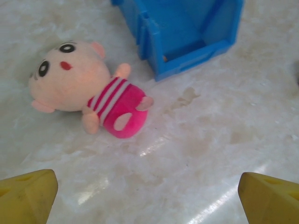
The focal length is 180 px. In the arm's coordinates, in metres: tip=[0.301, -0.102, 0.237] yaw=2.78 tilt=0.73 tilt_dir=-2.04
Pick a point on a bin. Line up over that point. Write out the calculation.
Bin: pixel (187, 33)
Spot straight below the gripper: (134, 169)
Offset right in the picture: about 0.102 m
Offset up in the picture: about 0.271 m
Picture right, in the arm's axes = (cos(yaw), sin(yaw)) = (cos(2.78), sin(2.78)) = (-0.935, 0.354)
Picture up, in the arm's axes = (-sin(yaw), cos(yaw)) = (-0.354, -0.935)
Move = offset right * picture right + offset up * picture up = 0.102 * (-0.935, 0.354) + 0.271 * (-0.354, -0.935) = (-0.191, -0.217) m
Goal = tip + move = (0.301, -0.102) + (-0.191, -0.217) = (0.110, -0.319) m
Distance to move = sqrt((-0.191)^2 + (-0.217)^2) = 0.289 m
Lined up already (within 0.02 m)? 0.289 >= 0.02, so no
